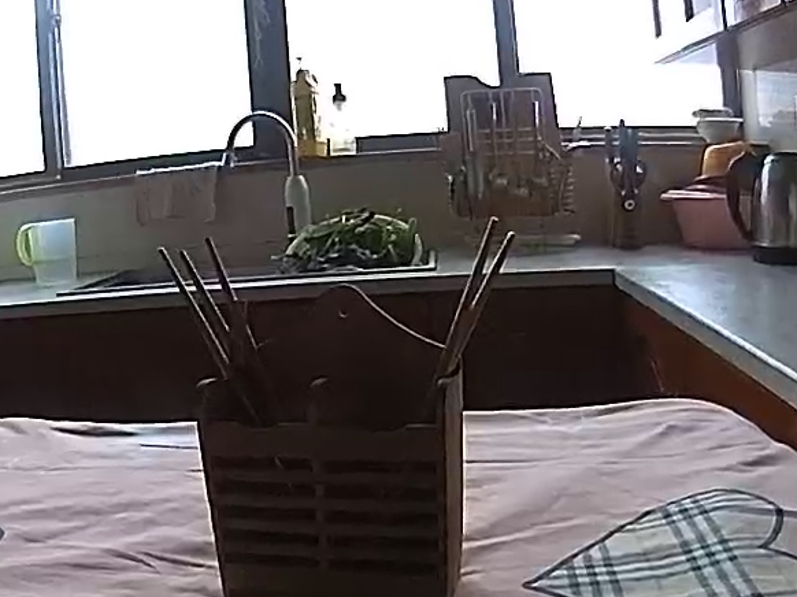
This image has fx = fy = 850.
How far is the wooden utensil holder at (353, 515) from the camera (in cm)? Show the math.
Real size ≈ 15.1 cm
Opposite edges: (207, 496), (462, 496)
Size in pixels = 462 - 207 = 255 px
Depth = focal length · real size / size in pixels = 850 · 15.1 / 255 = 50.3 cm
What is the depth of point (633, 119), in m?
2.15
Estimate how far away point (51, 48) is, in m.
2.33
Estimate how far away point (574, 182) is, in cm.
188.9
